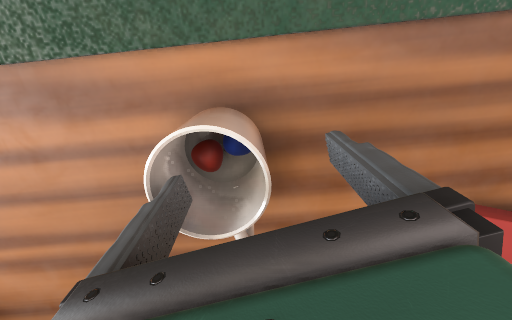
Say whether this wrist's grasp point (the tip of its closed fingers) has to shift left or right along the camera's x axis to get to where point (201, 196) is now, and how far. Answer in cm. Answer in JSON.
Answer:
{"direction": "left", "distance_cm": 5.2}

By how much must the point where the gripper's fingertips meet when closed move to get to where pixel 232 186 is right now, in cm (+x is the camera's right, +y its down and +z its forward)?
(-2.5, 2.2, 7.3)

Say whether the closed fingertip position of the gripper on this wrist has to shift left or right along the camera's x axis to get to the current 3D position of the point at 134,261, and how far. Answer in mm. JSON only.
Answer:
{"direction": "left", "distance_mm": 53}

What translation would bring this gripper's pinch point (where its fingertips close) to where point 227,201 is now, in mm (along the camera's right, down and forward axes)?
(-27, 33, 46)

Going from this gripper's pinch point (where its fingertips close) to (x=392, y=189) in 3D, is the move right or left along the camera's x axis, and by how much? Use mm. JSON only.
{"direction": "right", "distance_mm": 53}

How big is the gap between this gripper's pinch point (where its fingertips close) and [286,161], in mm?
91

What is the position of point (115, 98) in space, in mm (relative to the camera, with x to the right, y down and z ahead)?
(-140, -61, 243)

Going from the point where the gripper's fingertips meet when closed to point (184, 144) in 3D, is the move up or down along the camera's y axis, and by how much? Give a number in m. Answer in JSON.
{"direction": "up", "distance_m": 0.022}

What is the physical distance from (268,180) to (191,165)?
0.396 feet

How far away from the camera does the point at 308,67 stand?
236 mm

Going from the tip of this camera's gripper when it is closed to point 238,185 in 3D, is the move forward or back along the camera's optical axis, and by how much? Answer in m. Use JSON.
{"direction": "forward", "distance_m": 0.070}

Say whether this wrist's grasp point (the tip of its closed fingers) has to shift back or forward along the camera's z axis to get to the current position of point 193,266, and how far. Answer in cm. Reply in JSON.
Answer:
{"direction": "back", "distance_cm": 11.6}

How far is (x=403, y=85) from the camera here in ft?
0.799

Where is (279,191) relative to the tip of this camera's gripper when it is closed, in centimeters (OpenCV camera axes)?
(2.7, 3.0, 9.7)

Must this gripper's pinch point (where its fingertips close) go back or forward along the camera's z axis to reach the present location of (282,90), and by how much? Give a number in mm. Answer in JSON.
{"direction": "forward", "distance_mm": 57}

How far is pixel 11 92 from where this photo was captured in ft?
0.783

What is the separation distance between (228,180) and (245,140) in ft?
0.383

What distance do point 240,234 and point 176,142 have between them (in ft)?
0.320

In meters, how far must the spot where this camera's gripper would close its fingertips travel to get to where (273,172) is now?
0.091

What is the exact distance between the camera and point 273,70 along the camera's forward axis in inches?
9.30
